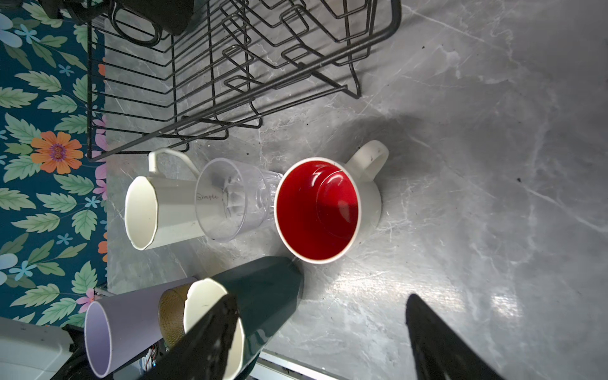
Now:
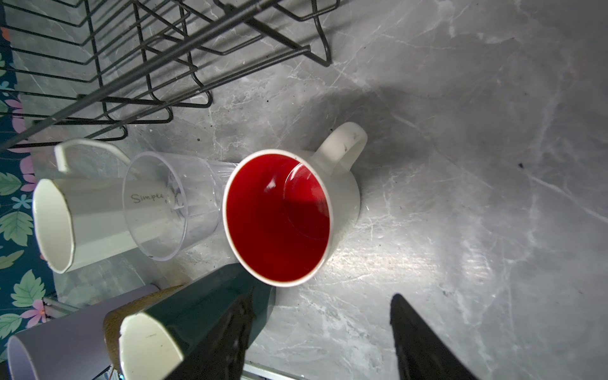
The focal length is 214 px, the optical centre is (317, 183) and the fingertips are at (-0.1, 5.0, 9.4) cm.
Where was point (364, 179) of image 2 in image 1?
[385, 189]
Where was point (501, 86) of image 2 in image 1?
[499, 116]
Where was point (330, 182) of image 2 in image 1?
[360, 185]
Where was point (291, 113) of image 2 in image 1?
[326, 134]
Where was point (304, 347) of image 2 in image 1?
[326, 340]
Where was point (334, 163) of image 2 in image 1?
[361, 171]
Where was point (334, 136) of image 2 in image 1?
[362, 150]
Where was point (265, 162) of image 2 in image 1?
[309, 168]
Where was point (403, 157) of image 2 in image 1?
[418, 171]
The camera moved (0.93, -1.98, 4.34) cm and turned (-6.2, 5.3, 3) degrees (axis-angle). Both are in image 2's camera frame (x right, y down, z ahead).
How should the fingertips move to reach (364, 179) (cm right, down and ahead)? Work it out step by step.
In image 1: (385, 189)
Lens distortion: small, but non-square pixels can throw off triangulation
Depth by eye: about 19.1 cm
Right of the camera = (x - centre x) * depth / focal length = (364 - 317) * 19.1 / 214 = 4.2 cm
Down from the camera = (y - centre y) * depth / focal length = (179 - 183) * 19.1 / 214 = -0.4 cm
Offset = (right, down, depth) - fingertips = (4.2, -0.4, 19.1) - (-0.1, 5.0, 9.4) = (4.3, -5.4, 9.7) cm
Between the fingers? no
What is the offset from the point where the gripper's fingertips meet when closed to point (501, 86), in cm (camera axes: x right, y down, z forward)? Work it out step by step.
In image 1: (499, 116)
Lens distortion: small
With the camera's turn undone = (499, 116) rotated by (6.2, -5.3, -3) degrees = (470, 87)
Parallax in x = 470 - 501 = -31 px
Pixels from centre = 470 - 317 = 153 px
Depth = (focal length * move right - pixels from centre * move ahead) / parallax = (214 * 0.93 - 153 * 4.34) / (-31) = (199.02 - 664.02) / (-31) = -465 / (-31) = 15.0 cm
Right of the camera: about 12.9 cm
Down from the camera: about -6.4 cm
Offset = (right, down, depth) - fingertips = (12.9, -6.4, 15.0) - (-0.1, 5.0, 9.4) = (13.0, -11.4, 5.6) cm
Between the fingers? no
